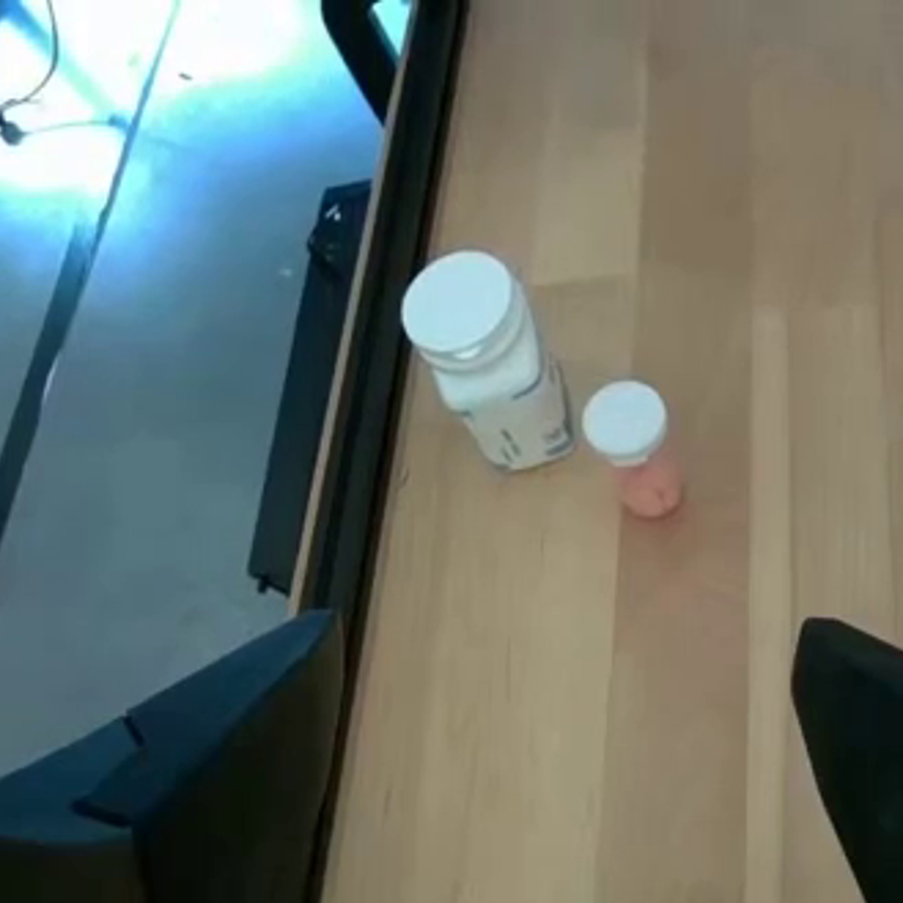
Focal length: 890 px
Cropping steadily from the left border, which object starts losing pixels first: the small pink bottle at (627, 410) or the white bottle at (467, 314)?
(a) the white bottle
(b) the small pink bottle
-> (a) the white bottle
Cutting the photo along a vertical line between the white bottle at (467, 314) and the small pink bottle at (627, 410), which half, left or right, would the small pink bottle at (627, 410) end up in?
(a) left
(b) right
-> (b) right
